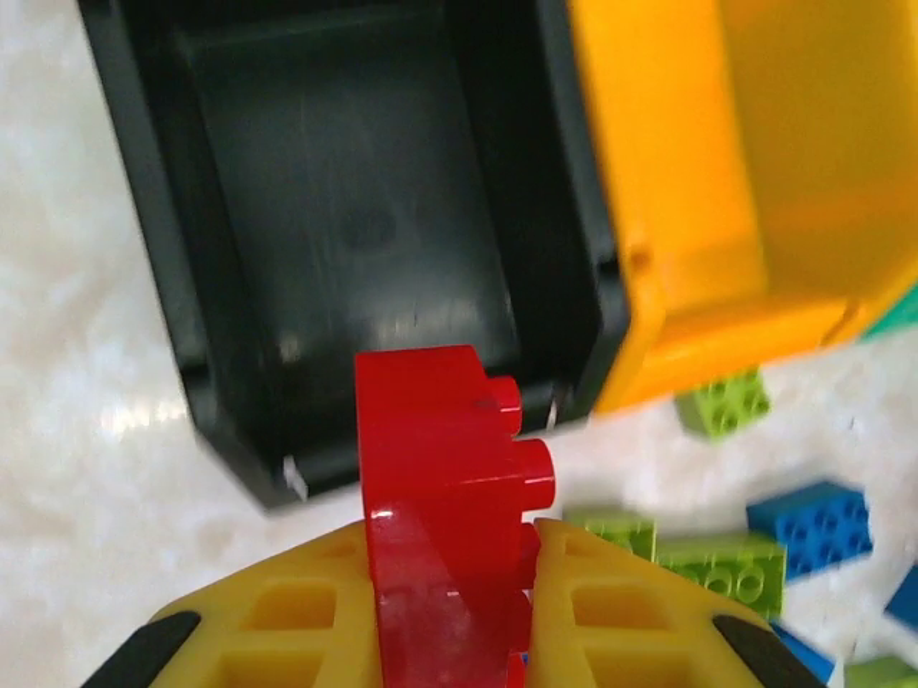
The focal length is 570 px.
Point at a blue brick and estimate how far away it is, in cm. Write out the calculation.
Location: (821, 519)
Edges: (799, 490), (825, 568)
Span in the image = sqrt((825 - 799)**2 + (568 - 490)**2) = 82 px
Actual span ~ 3.5 cm
Depth = focal length * actual span / span in the image = 570 * 3.5 / 82 = 24.3 cm
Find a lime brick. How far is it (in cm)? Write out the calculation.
Location: (740, 566)
Edges: (684, 537), (784, 585)
Span in the image = sqrt((784 - 684)**2 + (585 - 537)**2) = 111 px
Actual span ~ 4.6 cm
Depth = focal length * actual span / span in the image = 570 * 4.6 / 111 = 23.6 cm
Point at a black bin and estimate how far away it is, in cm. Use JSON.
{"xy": [365, 175], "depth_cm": 21.6}
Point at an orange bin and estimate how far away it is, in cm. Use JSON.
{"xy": [753, 122], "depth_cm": 23.8}
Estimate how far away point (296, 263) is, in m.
0.213
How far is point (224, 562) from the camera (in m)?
0.218
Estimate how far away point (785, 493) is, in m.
0.266
